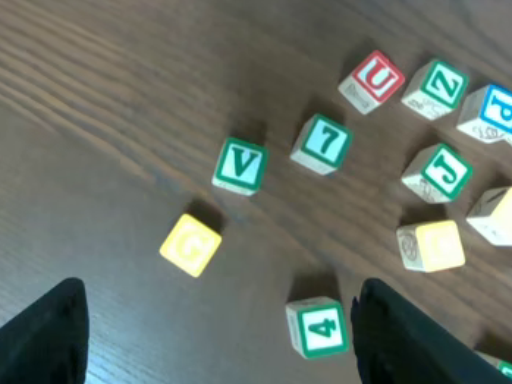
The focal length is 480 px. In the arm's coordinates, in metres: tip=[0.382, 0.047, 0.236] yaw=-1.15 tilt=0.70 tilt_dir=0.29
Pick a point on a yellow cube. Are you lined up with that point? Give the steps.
Yellow cube: pixel (189, 246)
Going straight down, the gripper lands at: (178, 269)
Error right in the image ≈ 0.007 m
Error up in the image ≈ 0.015 m
Image right, in the arm's axes = (cos(yaw), sin(yaw)) = (cos(-1.15), sin(-1.15)) = (0.408, -0.913)
Image up, in the arm's axes = (-sin(yaw), cos(yaw)) = (0.913, 0.408)
Move = error right × image right + error up × image up = 0.007 × (0.408, -0.913) + 0.015 × (0.913, 0.408) = (0.017, 0.000) m
Target = tip + move = (0.382, 0.047) + (0.017, 0.000) = (0.399, 0.047) m
Length of the move = √(0.017² + 0.000²) = 0.017 m
Lined up (within 0.02 m)? 0.017 < 0.02, so yes
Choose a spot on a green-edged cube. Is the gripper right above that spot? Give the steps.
Green-edged cube: pixel (313, 314)
Going straight down, the gripper lands at: (178, 269)
Error right in the image ≈ 0.085 m
Error up in the image ≈ -0.027 m
Image right, in the arm's axes = (cos(yaw), sin(yaw)) = (cos(-1.15), sin(-1.15)) = (0.408, -0.913)
Image up, in the arm's axes = (-sin(yaw), cos(yaw)) = (0.913, 0.408)
Move = error right × image right + error up × image up = 0.085 × (0.408, -0.913) + (-0.027) × (0.913, 0.408) = (0.010, -0.089) m
Target = tip + move = (0.382, 0.047) + (0.010, -0.089) = (0.392, -0.042) m
Length of the move = √(0.010² + (-0.089)²) = 0.090 m
Lined up (within 0.02 m)? 0.090 ≥ 0.02, so no
